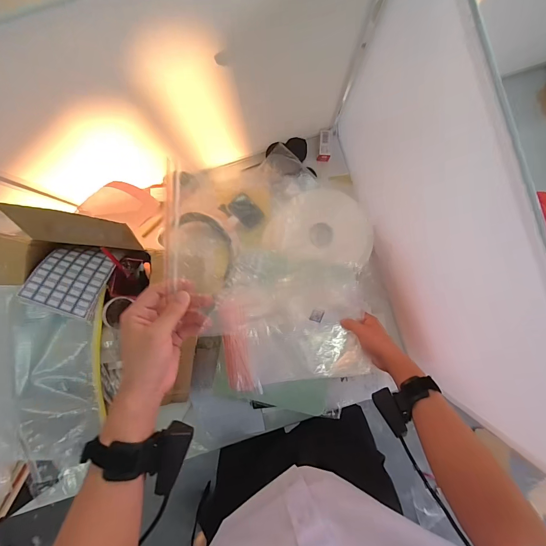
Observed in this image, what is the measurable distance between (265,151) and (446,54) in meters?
0.414

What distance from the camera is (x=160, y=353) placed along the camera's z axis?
345 mm

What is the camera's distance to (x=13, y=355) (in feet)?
1.871

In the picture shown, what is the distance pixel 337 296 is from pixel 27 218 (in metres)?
0.560

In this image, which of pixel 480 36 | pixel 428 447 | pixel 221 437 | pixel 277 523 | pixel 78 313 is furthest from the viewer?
pixel 221 437

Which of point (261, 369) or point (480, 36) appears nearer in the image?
point (480, 36)

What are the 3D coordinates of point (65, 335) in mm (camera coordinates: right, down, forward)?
(-370, 111, 565)

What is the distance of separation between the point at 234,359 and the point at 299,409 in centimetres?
17.9

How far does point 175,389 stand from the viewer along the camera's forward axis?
60.4 cm

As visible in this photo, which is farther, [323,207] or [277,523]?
[323,207]

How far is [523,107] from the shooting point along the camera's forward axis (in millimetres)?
722

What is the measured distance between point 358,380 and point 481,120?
0.539 meters

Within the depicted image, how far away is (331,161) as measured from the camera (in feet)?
2.378

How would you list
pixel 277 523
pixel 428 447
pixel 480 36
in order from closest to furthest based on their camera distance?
pixel 480 36
pixel 277 523
pixel 428 447

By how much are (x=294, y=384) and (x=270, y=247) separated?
0.293m

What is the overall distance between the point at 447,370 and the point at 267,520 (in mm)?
363

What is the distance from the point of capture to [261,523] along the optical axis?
1.157ft

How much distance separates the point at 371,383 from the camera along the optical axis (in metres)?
0.678

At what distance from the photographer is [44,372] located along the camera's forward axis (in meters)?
0.568

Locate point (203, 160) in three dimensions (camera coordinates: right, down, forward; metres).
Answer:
(-0.142, -0.229, 0.643)

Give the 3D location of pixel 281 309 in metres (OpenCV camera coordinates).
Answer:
(0.016, 0.071, 0.623)

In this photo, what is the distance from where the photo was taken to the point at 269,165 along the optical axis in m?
0.681
